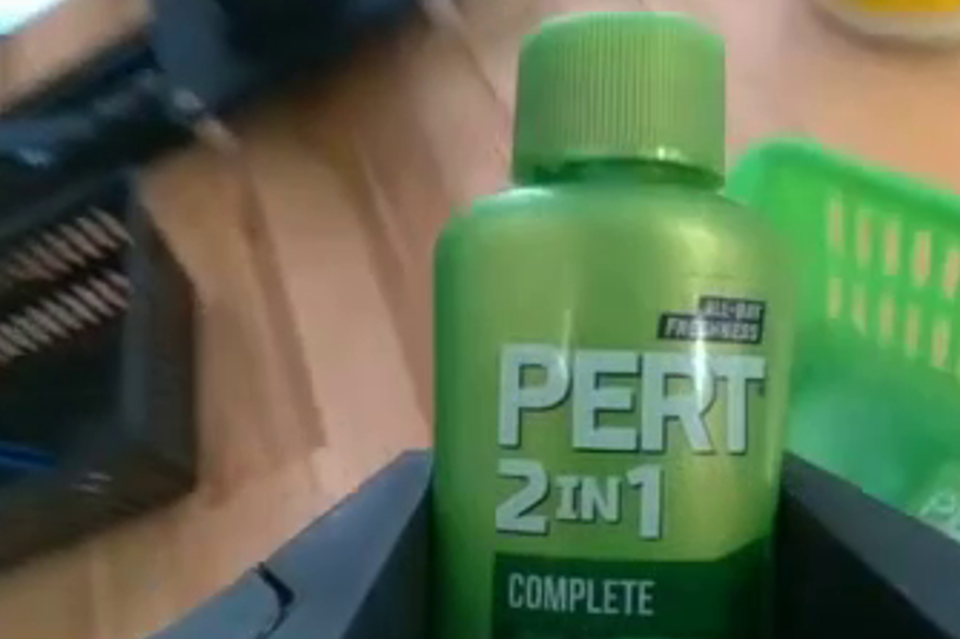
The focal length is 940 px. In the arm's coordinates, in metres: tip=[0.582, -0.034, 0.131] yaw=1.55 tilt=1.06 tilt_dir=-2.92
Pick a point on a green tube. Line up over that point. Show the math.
Green tube: pixel (614, 273)
Where the gripper would land: (604, 482)
Offset right in the image ≈ 0.012 m
Offset up in the image ≈ 0.002 m
Image right, in the arm's axes = (cos(yaw), sin(yaw)) = (cos(1.55), sin(1.55)) = (0.021, 1.000)
Image up, in the arm's axes = (-sin(yaw), cos(yaw)) = (-1.000, 0.021)
Move = offset right × image right + offset up × image up = 0.012 × (0.021, 1.000) + 0.002 × (-1.000, 0.021) = (-0.002, 0.012) m
New position = tip + move = (0.582, -0.034) + (-0.002, 0.012) = (0.580, -0.022) m
Length of the move = √((-0.002)² + 0.012²) = 0.012 m
Lined up before the move (within 0.02 m)? 0.012 < 0.02, so yes
